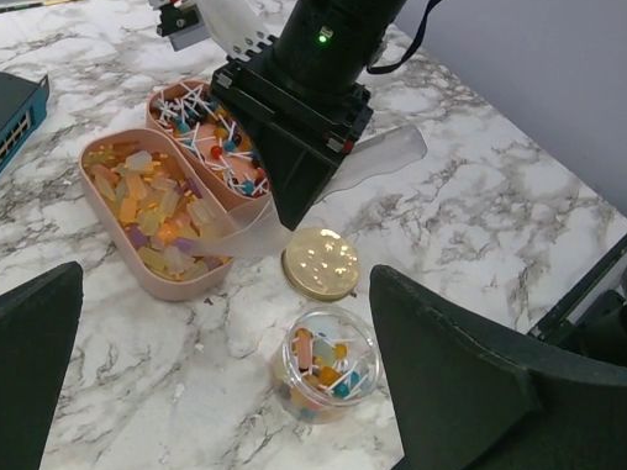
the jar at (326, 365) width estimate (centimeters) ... 9
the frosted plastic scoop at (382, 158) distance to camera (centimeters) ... 32
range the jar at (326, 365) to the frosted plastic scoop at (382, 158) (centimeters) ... 20
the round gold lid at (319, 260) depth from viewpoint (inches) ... 20
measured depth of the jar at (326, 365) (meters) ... 0.42
